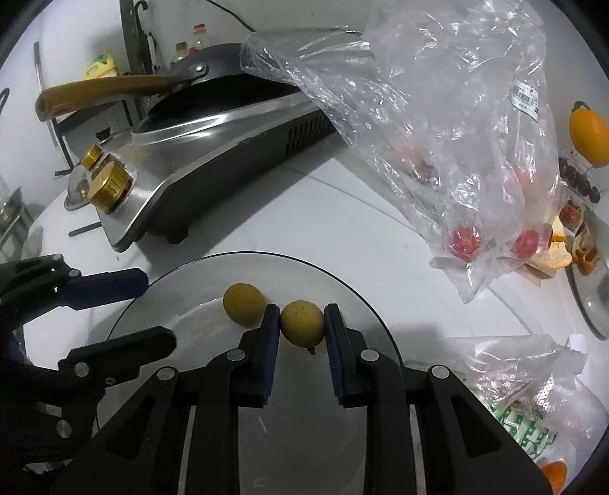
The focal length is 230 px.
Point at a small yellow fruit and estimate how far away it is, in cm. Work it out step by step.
Position in the image: (302, 324)
Opposite edges: (293, 344), (313, 303)
Span in pixels = √((313 − 293)² + (344 − 303)²) = 46 px
True span ≈ 2.3 cm
Distance from the camera = focal length × true span / span in pixels = 230 × 2.3 / 46 = 11.5 cm
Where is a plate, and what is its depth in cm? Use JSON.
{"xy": [365, 305], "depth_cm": 11.5}
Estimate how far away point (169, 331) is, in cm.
9.0
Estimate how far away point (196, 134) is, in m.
0.182
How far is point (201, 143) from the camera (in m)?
0.166
